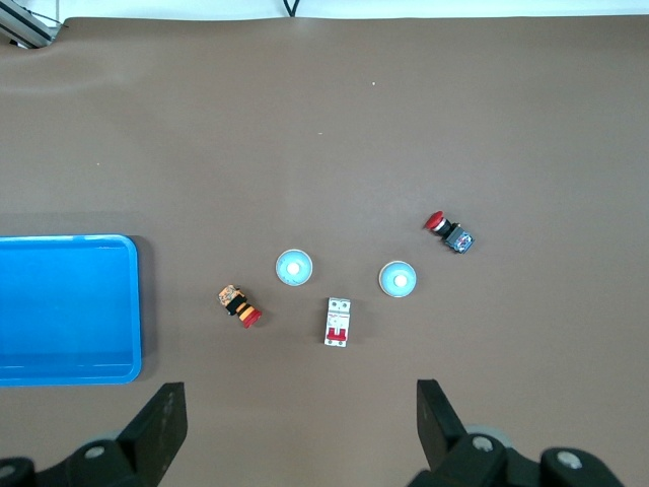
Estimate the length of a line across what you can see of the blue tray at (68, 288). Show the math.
Real size ≈ 25.9 cm
Opposite edges: (68, 237), (71, 384)
Size in pixels = √((71 − 68)² + (384 − 237)²) = 147 px
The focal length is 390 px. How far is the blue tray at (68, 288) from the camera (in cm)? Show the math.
Depth = focal length × real size / size in pixels = 390 × 25.9 / 147 = 68.7 cm
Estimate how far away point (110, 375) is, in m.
0.685
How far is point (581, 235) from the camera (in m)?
0.686
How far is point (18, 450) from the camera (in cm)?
72.2
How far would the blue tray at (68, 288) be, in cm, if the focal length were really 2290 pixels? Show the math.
Depth = focal length × real size / size in pixels = 2290 × 25.9 / 147 = 403.5 cm
